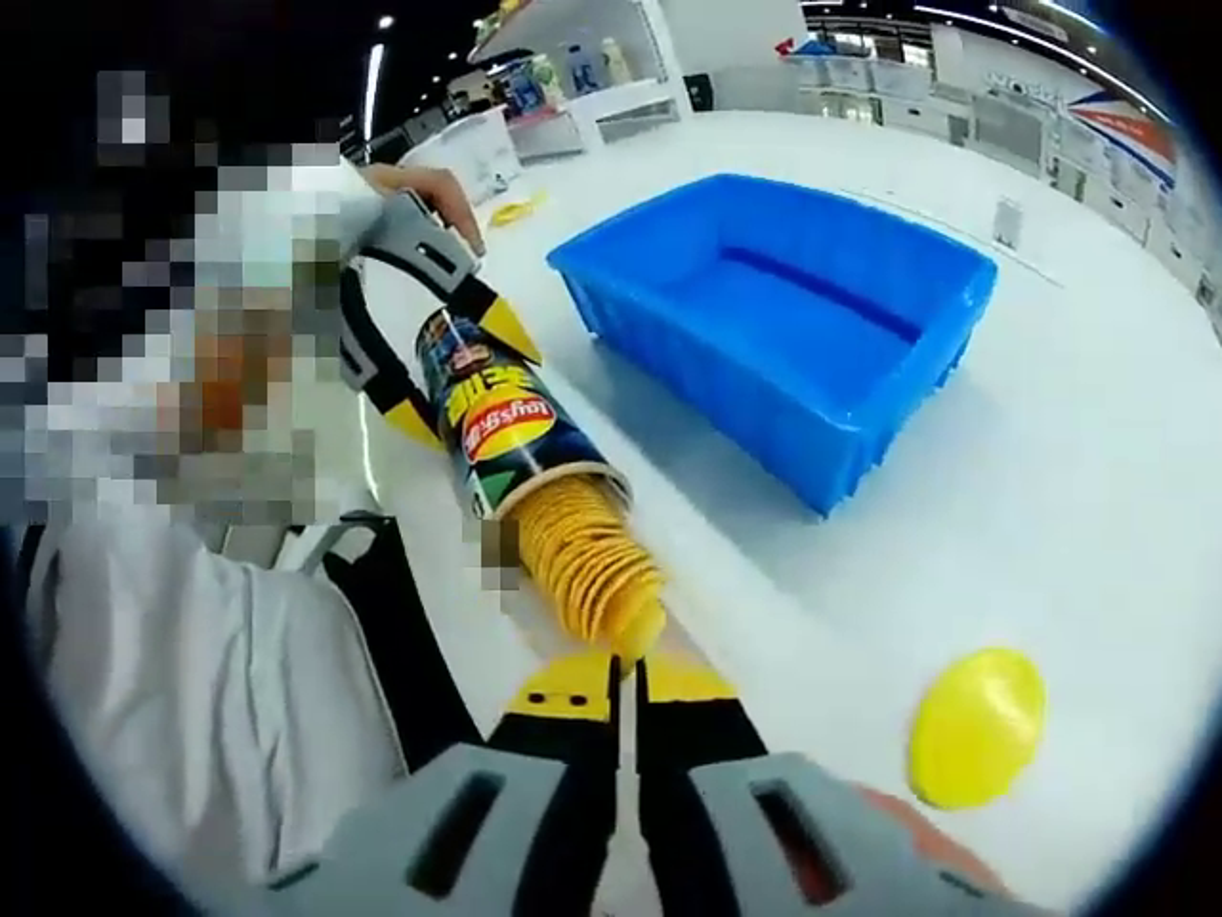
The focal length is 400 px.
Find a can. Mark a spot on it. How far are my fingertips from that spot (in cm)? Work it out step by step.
Where the fingertips would meet: pixel (665, 622), depth ≈ 12.8 cm
Can: pixel (510, 440), depth ≈ 15.4 cm
Ahead = object depth - fingertip depth = 15.4 - 12.8 = 2.6 cm
Right of the fingertips ≈ -5.9 cm
Down from the fingertips ≈ -6.3 cm
Total distance = sqrt(ahead^2 + right^2 + down^2) = sqrt(2.6^2 + (-5.9)^2 + (-6.3)^2) = 9.0 cm
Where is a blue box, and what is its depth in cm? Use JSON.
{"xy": [799, 314], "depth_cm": 24.2}
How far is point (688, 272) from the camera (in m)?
0.300
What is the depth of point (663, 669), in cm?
9.5
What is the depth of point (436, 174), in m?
0.170
